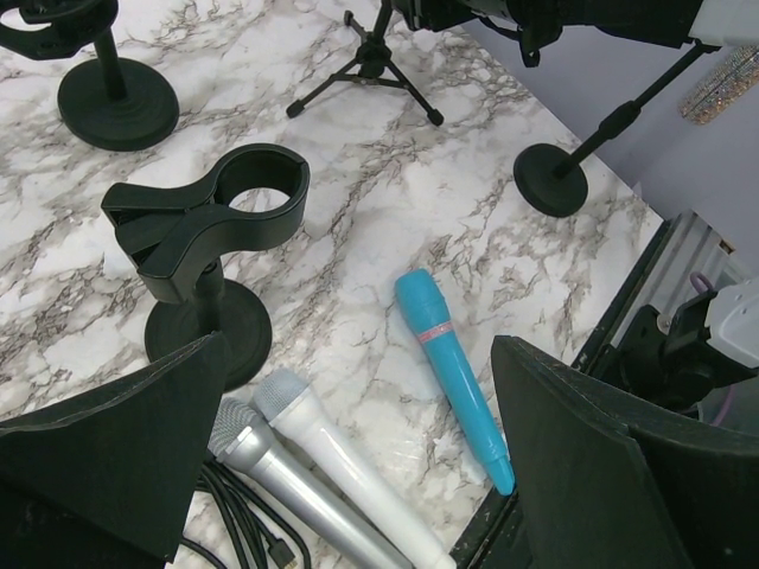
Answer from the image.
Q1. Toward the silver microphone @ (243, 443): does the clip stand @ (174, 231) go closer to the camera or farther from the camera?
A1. farther

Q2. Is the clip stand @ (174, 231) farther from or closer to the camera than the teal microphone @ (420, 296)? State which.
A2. closer

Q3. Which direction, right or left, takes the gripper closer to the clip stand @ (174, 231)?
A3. left

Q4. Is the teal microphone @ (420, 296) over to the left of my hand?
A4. no

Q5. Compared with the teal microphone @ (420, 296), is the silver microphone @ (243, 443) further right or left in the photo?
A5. left

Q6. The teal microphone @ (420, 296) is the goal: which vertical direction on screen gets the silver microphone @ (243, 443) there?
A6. up

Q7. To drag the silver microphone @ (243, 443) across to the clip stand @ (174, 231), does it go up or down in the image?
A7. up

